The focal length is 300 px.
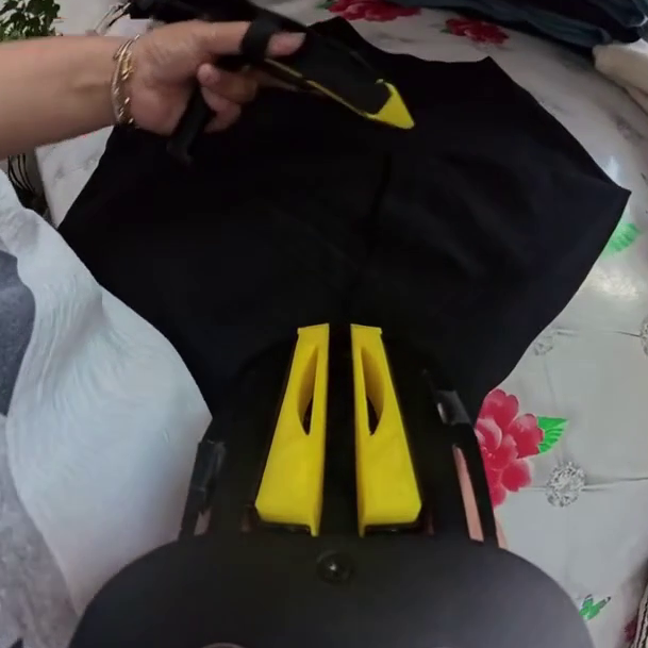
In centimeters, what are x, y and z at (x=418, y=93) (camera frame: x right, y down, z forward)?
(7.8, -19.3, 20.0)

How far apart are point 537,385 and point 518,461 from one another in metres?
0.048

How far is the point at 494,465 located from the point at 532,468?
2.7 centimetres

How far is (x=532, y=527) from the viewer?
0.137 metres

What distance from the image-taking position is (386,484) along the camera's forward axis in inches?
2.44

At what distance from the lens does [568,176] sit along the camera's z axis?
0.541 ft

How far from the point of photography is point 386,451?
6.9 centimetres

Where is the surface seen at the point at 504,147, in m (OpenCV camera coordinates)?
(0.134, -0.133, 0.177)

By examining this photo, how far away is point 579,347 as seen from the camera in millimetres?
150

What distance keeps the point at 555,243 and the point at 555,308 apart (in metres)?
0.045

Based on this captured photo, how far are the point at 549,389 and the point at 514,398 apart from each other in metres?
0.025

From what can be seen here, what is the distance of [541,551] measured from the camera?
13.0cm

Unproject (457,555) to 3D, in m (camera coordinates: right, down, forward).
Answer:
(0.025, 0.042, 0.042)

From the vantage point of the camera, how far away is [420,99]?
0.652 ft

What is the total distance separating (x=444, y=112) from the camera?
0.192 m

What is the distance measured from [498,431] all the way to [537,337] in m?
0.063

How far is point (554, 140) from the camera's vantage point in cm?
16.9
